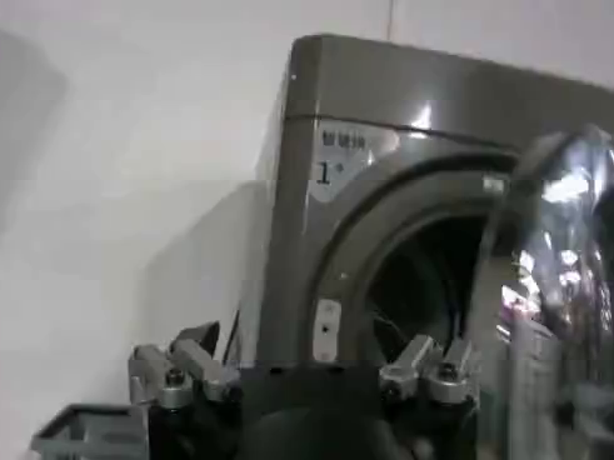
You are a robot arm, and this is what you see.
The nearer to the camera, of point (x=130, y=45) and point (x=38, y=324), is point (x=38, y=324).
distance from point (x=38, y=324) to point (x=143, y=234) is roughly 0.40 meters
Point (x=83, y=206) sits 1.25 meters from the camera.
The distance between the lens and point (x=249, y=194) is 1.38 meters.
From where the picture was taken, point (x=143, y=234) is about 1.27 meters away.
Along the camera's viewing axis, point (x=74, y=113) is 1.31 meters out.
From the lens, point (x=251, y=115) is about 1.44 meters away.
